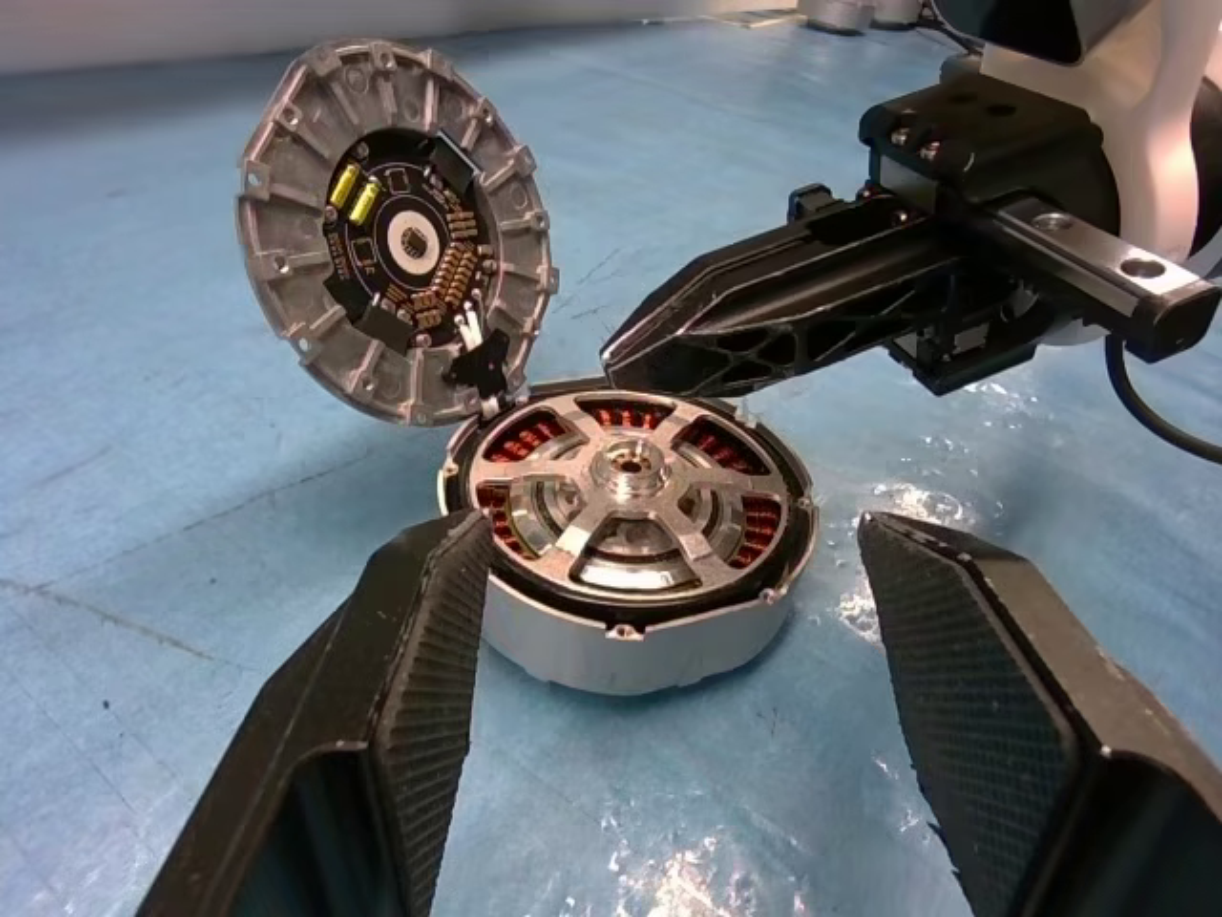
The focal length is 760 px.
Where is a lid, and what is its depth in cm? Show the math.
Pixel: (392, 218)
Endpoints: (362, 40), (426, 425)
Apparent size = √((426 − 362)² + (425 − 40)²) = 390 px
Physical size ≈ 8.8 cm
Distance = focal length × physical size / apparent size = 760 × 8.8 / 390 = 17.1 cm
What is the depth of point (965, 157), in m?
0.143
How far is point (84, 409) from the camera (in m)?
0.236
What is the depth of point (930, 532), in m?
0.093
